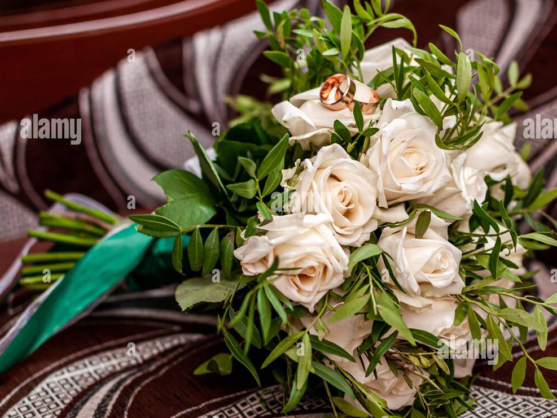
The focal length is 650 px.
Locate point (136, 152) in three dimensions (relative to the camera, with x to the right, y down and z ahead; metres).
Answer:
(-0.19, -0.08, 0.90)

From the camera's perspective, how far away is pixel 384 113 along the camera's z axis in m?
0.48

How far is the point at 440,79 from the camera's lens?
482mm

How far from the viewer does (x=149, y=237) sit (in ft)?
2.18

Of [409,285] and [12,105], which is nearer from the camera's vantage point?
[409,285]

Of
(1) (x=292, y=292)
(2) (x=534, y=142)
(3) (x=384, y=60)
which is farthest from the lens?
(2) (x=534, y=142)

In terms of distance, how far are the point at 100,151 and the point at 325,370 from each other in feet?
1.77

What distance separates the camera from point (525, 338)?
47 centimetres

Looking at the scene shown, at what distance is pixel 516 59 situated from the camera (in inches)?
32.0

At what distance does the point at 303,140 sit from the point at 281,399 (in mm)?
225

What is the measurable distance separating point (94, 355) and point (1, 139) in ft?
1.14

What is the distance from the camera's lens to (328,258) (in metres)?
0.42

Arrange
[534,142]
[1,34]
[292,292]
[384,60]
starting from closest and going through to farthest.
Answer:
[292,292] → [384,60] → [534,142] → [1,34]

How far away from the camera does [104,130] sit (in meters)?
0.87

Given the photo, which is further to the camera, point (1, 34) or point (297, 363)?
point (1, 34)

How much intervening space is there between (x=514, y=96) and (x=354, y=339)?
0.25m

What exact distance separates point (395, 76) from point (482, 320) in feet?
0.63

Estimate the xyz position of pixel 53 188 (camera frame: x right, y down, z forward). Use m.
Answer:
(-0.30, -0.03, 0.88)

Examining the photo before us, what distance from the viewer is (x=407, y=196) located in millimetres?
452

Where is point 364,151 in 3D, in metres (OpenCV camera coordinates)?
(0.06, -0.04, 0.48)

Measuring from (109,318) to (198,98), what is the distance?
0.36 meters

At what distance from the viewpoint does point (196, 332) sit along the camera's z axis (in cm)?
67

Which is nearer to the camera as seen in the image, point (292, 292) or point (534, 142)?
point (292, 292)
